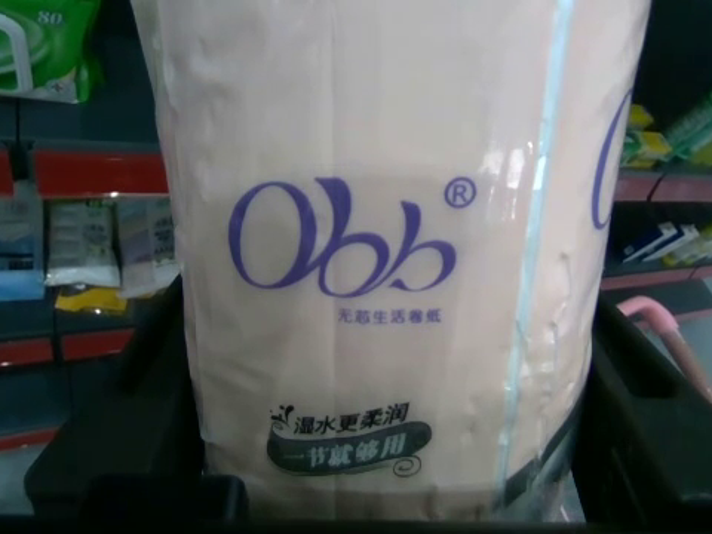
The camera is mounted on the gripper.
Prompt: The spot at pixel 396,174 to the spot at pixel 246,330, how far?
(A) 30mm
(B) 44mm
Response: A

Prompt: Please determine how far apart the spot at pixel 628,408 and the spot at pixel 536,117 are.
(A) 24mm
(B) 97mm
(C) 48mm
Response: C

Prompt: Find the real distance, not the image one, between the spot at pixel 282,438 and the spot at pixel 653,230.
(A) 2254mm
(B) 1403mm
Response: B

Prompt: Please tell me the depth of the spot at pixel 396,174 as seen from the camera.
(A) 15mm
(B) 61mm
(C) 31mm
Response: B

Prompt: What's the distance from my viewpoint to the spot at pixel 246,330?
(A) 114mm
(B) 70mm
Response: B

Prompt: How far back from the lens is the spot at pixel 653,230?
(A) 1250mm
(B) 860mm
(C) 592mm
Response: A

